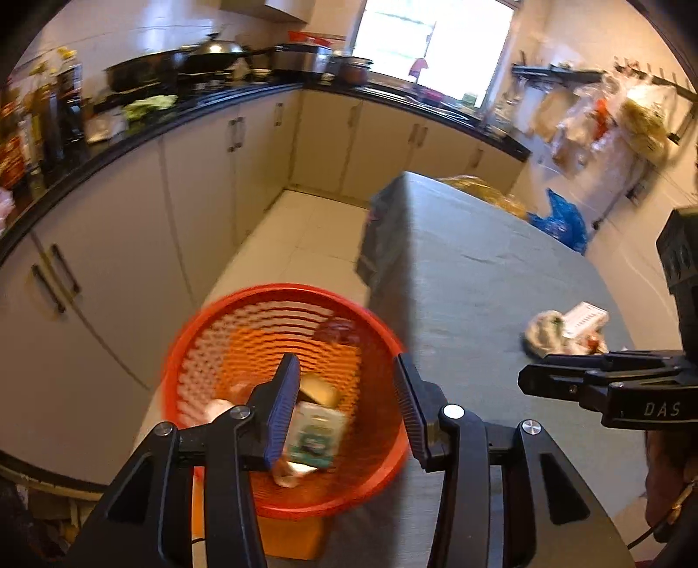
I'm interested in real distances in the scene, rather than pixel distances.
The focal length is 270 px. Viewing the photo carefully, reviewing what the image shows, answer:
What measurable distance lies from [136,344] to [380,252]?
0.72 m

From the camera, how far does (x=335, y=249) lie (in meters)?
1.45

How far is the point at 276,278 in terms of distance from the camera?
1225mm

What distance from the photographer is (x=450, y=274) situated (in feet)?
1.10

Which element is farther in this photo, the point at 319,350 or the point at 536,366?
the point at 319,350

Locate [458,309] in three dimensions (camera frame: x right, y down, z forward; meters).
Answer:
(0.130, 0.023, 0.295)

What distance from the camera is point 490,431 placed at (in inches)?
2.66

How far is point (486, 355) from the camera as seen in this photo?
25.9cm

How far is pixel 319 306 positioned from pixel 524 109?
200.8 centimetres

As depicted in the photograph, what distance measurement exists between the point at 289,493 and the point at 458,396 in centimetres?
17.4

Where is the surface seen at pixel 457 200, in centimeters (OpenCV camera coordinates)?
(24.0, -19.6, 52.6)

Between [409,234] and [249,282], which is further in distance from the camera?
[249,282]

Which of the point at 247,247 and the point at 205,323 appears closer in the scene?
the point at 205,323

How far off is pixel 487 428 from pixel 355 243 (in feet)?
4.88

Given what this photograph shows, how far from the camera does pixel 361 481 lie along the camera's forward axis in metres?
0.16

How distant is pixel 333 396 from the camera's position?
0.30 metres

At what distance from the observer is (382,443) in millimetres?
195

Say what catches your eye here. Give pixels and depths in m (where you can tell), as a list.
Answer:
- blue bag (561, 221): 0.800 m
- black counter (196, 114): 0.541 m
- small green-and-white carton (316, 433): 0.266 m
- red mesh basket (279, 291)
- grey-clothed table (480, 271): 0.362 m
- person (668, 476)
